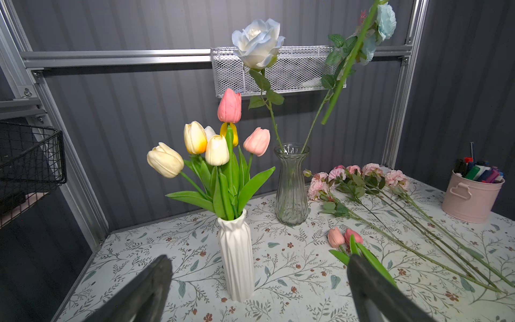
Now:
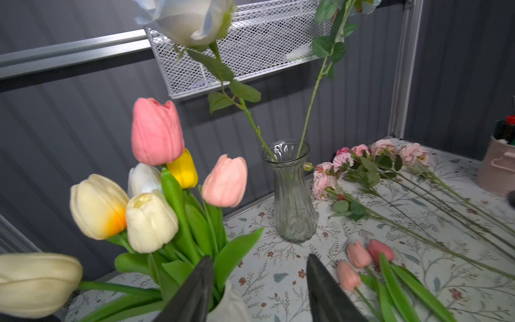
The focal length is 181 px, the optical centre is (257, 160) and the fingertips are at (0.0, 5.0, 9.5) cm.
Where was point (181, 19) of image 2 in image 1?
[255, 57]
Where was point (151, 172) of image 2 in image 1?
[216, 131]
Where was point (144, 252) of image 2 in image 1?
[213, 165]
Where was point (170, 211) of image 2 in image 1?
[227, 149]
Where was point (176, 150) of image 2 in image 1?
[238, 117]
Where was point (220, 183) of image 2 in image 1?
[256, 139]
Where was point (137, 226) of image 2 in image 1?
[214, 148]
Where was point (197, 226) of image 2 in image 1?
[234, 168]
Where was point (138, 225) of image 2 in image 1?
[214, 148]
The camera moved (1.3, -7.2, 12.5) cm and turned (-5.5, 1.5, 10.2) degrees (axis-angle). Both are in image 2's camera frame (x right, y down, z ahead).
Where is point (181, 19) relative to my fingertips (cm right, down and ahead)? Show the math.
Same point in image 1: (255, 57)
Lens distortion: small
Without the rotation = (255, 57) rotated by (5.5, -1.5, -10.2) degrees = (229, 35)
Shift in x = 229 − 181 = 48 px
Pixels from centre = 229 − 257 = -28 px
Depth = (focal length × move right − pixels from centre × move ahead) ÷ shift = (181 × 1.3 − (-28) × 12.5) ÷ 48 = (235.3 − (-350)) ÷ 48 = 585.3 ÷ 48 = 12.2 cm
Right of the camera ≈ -5.1 cm
Down from the camera ≈ -9.0 cm
Offset = (right, down, depth) − fingertips = (-5.1, -9.0, 12.2) − (0.0, 5.0, 9.5) = (-5.1, -14.0, 2.7) cm
Would closing now pinch that exact spot? no
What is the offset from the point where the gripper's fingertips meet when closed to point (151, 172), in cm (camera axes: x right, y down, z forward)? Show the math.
Same point in image 1: (216, 131)
Lens distortion: small
Without the rotation = (216, 131) rotated by (5.5, -1.5, -10.2) degrees = (204, 121)
Shift in x = 204 − 151 = 53 px
Pixels from centre = 204 − 257 = -53 px
Depth = (focal length × move right − pixels from centre × move ahead) ÷ shift = (181 × 1.3 − (-53) × 12.5) ÷ 53 = (235.3 − (-662.5)) ÷ 53 = 897.8 ÷ 53 = 16.9 cm
Right of the camera = (x − centre x) × depth ÷ focal length = (151 − 257) × 16.9 ÷ 181 = -9.9 cm
Down from the camera = (y − centre y) × depth ÷ focal length = (172 − 160) × 16.9 ÷ 181 = 1.1 cm
Offset = (right, down, depth) − fingertips = (-9.9, 1.1, 16.9) − (0.0, 5.0, 9.5) = (-9.9, -3.9, 7.4) cm
Would closing now pinch that exact spot? no
